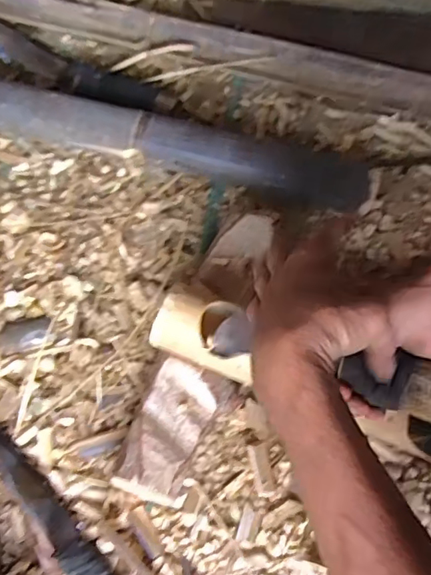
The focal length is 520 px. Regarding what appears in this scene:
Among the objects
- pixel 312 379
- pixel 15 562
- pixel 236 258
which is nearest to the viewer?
pixel 312 379

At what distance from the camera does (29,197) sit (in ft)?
2.088

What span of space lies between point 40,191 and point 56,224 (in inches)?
2.04

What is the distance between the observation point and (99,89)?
0.654 metres

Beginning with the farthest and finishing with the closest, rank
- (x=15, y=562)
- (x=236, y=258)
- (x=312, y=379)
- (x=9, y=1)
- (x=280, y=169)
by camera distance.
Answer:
(x=9, y=1)
(x=280, y=169)
(x=236, y=258)
(x=15, y=562)
(x=312, y=379)

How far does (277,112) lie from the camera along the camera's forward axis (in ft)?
2.359

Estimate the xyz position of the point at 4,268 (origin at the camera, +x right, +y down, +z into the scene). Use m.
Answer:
(-0.238, -0.018, 0.592)

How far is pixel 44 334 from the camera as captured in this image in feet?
1.849

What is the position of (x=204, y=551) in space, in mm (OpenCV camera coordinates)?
(-10, 268, 492)

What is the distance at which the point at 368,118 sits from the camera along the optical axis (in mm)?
721

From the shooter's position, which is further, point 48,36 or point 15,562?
point 48,36

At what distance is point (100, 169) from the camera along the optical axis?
0.667 metres

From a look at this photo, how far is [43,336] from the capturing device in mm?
563

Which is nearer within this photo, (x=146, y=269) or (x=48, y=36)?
(x=146, y=269)

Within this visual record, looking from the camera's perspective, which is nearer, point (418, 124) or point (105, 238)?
point (105, 238)

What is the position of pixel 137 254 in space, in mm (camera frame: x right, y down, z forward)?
(-91, -33, 621)

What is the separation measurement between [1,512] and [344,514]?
37.9 centimetres

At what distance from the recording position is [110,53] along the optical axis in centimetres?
72.7

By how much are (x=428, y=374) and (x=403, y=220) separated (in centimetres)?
33.5

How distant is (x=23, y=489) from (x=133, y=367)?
171 mm

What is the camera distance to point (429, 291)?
38.0 cm

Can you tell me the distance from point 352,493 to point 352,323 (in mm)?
105

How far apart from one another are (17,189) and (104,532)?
0.407 meters
